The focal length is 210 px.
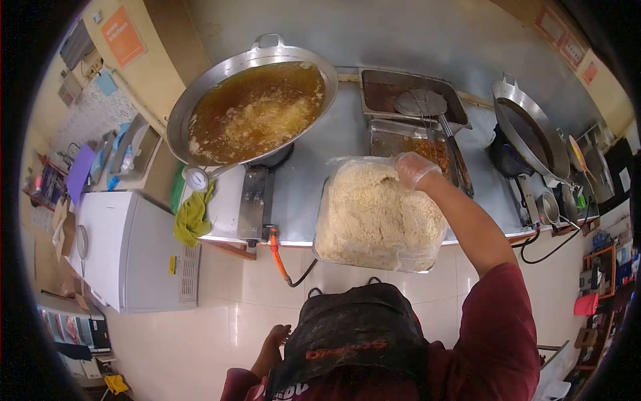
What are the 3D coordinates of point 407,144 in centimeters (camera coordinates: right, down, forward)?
(29.4, -23.2, 79.2)

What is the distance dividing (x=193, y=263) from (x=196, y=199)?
0.713 metres

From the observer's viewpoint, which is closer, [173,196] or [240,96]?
[240,96]

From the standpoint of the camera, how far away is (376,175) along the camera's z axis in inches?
20.82

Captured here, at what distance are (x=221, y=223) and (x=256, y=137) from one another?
0.345 m

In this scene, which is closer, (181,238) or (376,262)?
(376,262)

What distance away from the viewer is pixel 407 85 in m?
0.823

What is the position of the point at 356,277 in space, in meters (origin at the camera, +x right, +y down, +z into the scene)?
(0.159, 0.599, 1.529)

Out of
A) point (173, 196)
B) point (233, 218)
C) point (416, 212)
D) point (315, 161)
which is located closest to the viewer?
point (416, 212)

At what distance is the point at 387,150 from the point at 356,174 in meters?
0.340

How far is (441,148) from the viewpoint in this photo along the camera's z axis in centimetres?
78.0

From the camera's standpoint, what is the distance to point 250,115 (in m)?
0.521

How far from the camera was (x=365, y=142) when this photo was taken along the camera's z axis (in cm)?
81.5

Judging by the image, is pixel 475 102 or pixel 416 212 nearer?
pixel 416 212

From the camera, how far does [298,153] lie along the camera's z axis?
2.466 ft

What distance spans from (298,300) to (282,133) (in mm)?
1270

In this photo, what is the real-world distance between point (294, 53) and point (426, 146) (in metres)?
0.650

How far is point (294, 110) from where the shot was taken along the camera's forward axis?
0.529 metres

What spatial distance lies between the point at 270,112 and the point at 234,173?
0.333 meters

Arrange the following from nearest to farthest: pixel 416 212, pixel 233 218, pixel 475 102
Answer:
pixel 416 212, pixel 233 218, pixel 475 102

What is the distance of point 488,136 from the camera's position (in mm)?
867

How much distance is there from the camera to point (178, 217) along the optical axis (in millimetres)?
629

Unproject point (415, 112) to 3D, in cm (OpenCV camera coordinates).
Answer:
(35.5, -39.1, 80.3)
